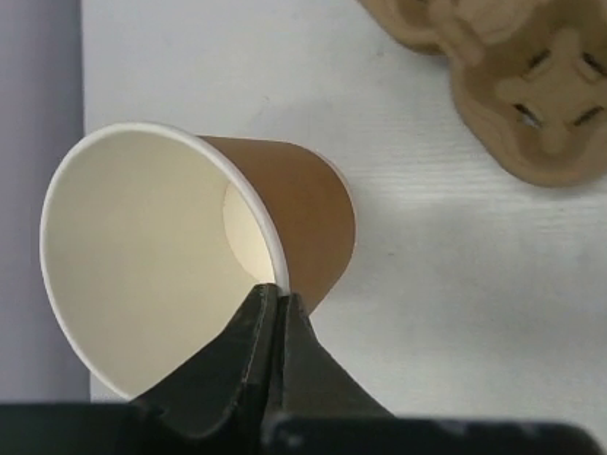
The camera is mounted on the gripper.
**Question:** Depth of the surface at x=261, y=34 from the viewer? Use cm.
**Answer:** 45.9 centimeters, roughly.

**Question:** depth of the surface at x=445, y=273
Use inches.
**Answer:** The camera is 15.6 inches from the surface at x=445, y=273.

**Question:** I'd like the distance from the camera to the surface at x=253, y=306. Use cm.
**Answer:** The camera is 12.6 centimeters from the surface at x=253, y=306.

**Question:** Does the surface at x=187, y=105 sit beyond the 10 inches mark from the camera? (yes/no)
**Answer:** Yes.

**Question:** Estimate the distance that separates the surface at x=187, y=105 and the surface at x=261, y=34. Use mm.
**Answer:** 88 millimeters or so.

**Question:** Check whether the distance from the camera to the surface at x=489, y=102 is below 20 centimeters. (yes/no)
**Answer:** No.

